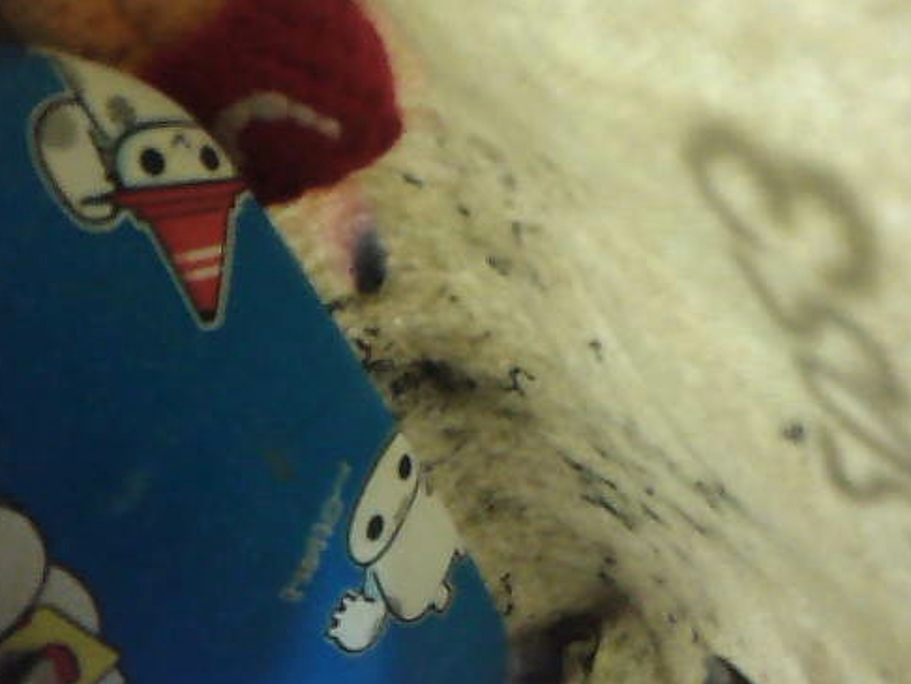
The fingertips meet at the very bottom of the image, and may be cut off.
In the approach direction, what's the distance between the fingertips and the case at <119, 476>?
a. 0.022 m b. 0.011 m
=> b
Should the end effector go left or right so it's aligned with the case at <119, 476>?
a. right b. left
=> b
